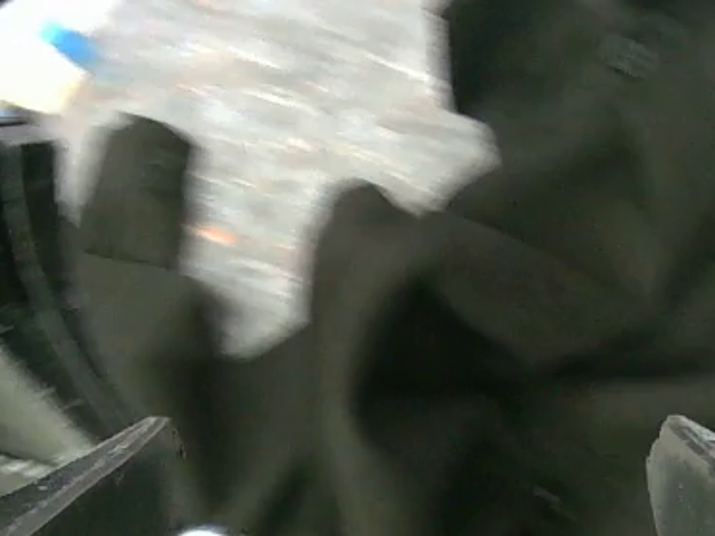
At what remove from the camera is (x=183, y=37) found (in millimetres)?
564

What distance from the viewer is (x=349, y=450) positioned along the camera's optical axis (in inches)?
8.95

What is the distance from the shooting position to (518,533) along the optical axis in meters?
0.257

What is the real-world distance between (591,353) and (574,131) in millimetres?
83

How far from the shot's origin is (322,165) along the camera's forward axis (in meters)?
0.430

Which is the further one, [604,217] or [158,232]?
[158,232]

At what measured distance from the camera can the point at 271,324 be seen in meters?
0.402

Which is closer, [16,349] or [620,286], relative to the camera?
[16,349]

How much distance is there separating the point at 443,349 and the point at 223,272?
211 mm

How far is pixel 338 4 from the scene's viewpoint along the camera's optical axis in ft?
1.581

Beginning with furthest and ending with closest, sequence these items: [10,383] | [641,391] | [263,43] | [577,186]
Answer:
[263,43] → [577,186] → [641,391] → [10,383]

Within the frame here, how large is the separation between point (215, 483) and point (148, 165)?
0.203 meters

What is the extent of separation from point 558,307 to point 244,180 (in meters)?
0.239

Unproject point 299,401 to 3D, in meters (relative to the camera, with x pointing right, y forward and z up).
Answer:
(-0.025, 0.367, -0.059)

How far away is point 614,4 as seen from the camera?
12.10 inches

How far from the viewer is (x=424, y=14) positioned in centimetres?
43.6

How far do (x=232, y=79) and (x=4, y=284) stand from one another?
321 millimetres

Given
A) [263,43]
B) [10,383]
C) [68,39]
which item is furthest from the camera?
[68,39]

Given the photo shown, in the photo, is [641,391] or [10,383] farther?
[641,391]

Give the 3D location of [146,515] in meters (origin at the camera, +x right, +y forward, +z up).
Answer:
(-0.033, 0.130, -0.039)

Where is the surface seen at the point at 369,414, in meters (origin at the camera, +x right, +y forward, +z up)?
(0.004, 0.229, -0.041)

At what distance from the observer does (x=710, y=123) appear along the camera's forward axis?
0.274 m
